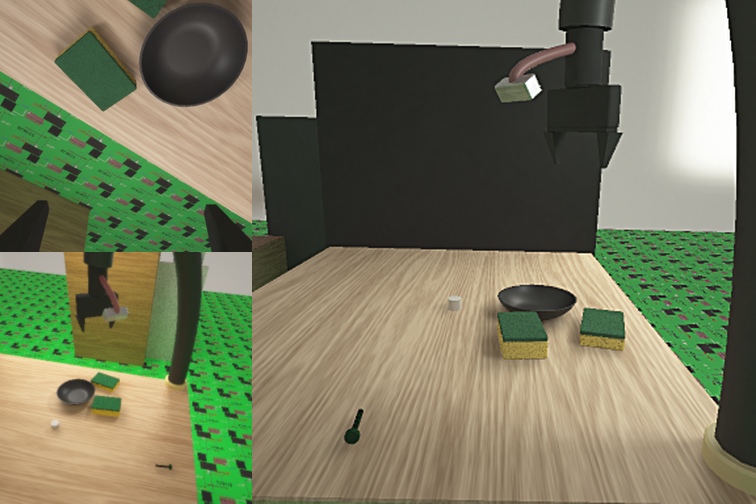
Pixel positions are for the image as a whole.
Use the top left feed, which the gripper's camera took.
The sponge @ (96, 70) sits 33.9 cm from the camera.
The distance between the camera and the bowl @ (193, 54) comes out to 34.7 cm.
The distance between the camera and point (96, 27) comes out to 33.0 cm.
Of the two, point (190, 18) and point (149, 183), the farther is point (149, 183).
The camera sees point (4, 143) at a depth of 129.2 cm.
For point (251, 6) versus point (214, 175), closer to the camera is point (251, 6).
